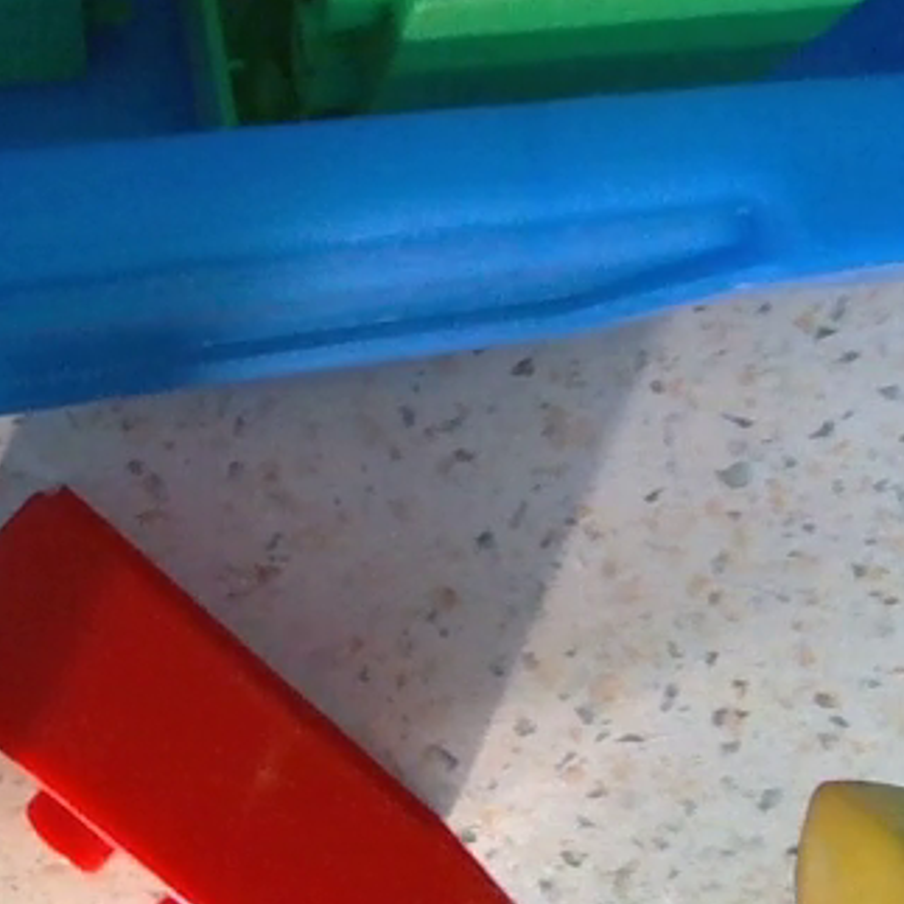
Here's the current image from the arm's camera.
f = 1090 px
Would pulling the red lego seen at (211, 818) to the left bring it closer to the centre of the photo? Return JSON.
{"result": "no"}

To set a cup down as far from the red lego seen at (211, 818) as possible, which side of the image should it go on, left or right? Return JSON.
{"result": "right"}

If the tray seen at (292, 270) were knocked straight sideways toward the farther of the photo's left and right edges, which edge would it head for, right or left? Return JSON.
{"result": "right"}

